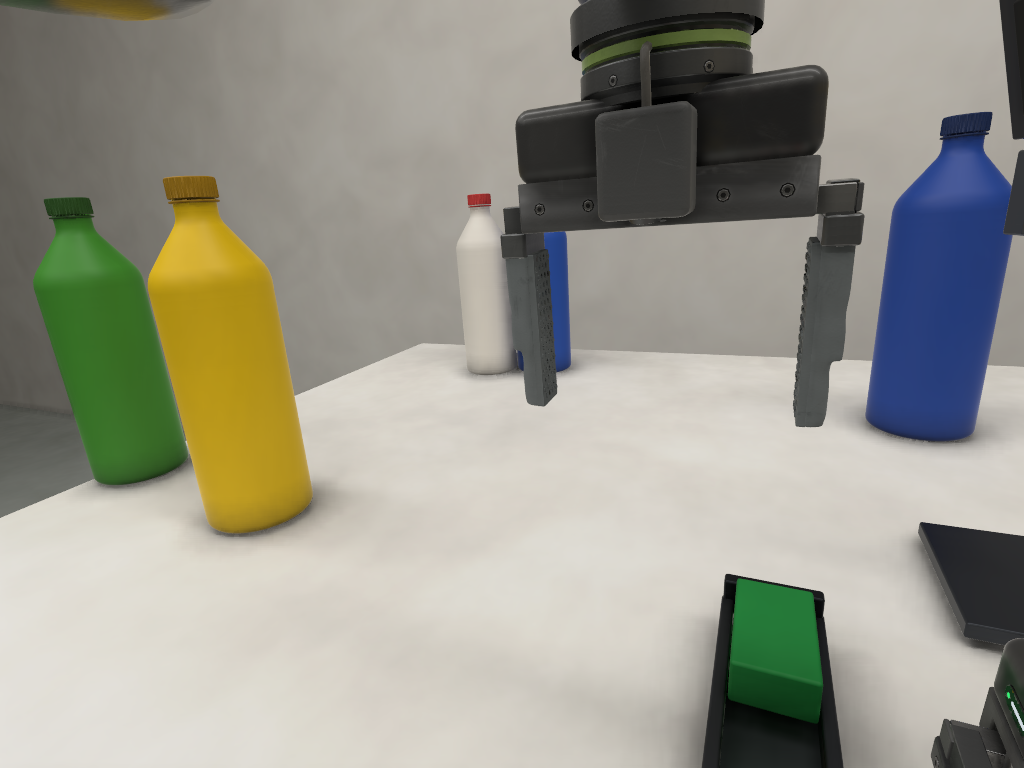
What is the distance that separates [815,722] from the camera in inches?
11.11

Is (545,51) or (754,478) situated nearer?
(754,478)

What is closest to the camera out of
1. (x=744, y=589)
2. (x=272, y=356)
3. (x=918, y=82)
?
(x=744, y=589)

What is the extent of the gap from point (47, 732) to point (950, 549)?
25.28 inches

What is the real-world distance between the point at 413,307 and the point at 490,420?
5.587 feet

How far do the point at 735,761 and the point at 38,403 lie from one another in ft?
17.017

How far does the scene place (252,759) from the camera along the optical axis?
31.3 centimetres

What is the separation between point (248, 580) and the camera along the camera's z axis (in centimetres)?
47.6

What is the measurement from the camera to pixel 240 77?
243.8 centimetres

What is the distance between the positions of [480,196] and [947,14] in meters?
1.455

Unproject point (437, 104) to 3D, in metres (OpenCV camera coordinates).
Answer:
(-0.286, -1.074, 2.101)

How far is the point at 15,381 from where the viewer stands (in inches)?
159.95

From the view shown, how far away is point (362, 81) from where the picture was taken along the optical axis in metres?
2.201

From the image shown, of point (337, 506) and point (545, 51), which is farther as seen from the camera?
point (545, 51)

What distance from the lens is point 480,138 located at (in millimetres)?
2071

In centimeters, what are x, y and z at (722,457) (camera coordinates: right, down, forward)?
(24.9, 8.7, 64.5)

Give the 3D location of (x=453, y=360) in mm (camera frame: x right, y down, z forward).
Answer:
(-126, -51, 1177)

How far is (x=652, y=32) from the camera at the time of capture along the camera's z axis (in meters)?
0.184

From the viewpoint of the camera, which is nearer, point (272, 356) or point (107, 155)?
point (272, 356)

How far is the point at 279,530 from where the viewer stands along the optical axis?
1.812ft

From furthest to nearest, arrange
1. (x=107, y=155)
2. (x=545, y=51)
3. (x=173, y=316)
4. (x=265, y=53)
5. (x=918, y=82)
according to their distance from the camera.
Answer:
(x=107, y=155), (x=265, y=53), (x=545, y=51), (x=918, y=82), (x=173, y=316)

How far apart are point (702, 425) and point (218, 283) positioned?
1.960 feet

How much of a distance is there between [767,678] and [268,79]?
2.830 m
